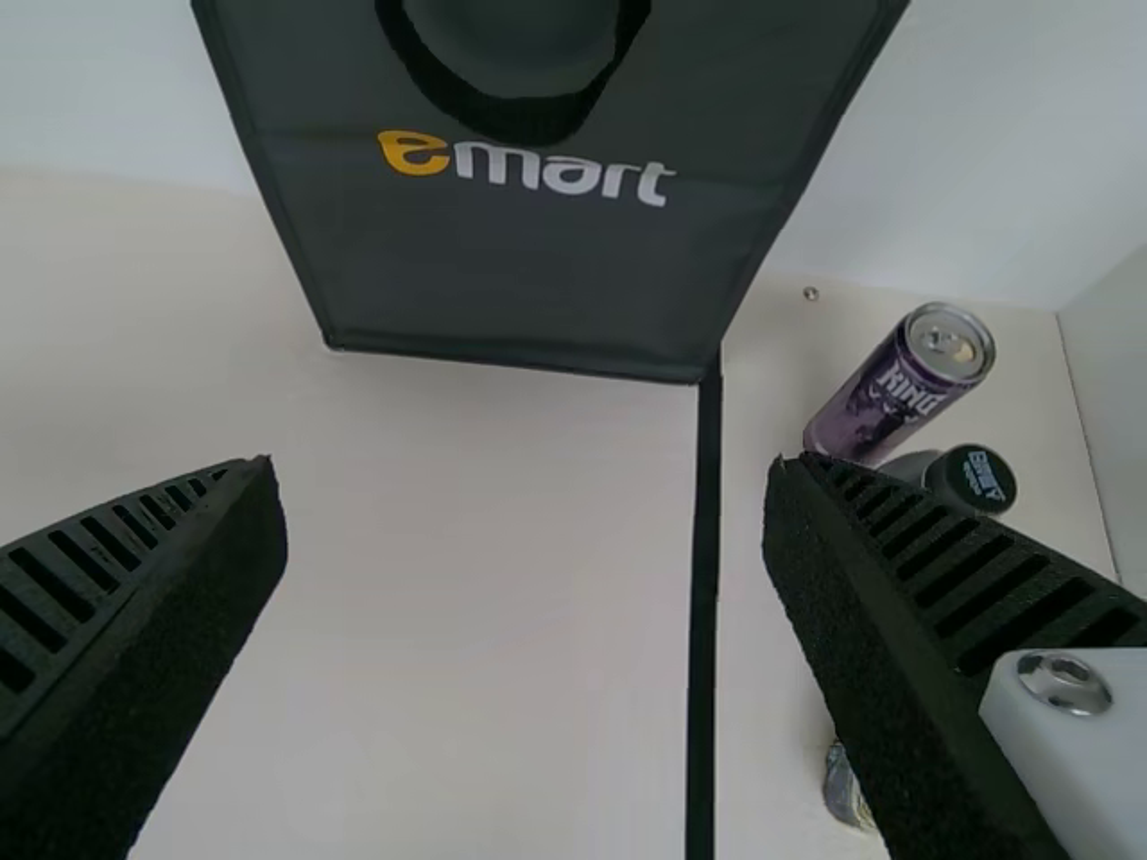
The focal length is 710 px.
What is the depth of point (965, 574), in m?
0.081
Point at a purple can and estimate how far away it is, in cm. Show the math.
Pixel: (938, 353)
Endpoints: (868, 360), (927, 420)
Size in pixels = sqrt((927 - 868)^2 + (420 - 360)^2) = 84 px
True size ≈ 5.1 cm
Depth = focal length * true size / size in pixels = 710 * 5.1 / 84 = 43.1 cm
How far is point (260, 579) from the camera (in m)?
0.105
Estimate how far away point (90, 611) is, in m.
0.076
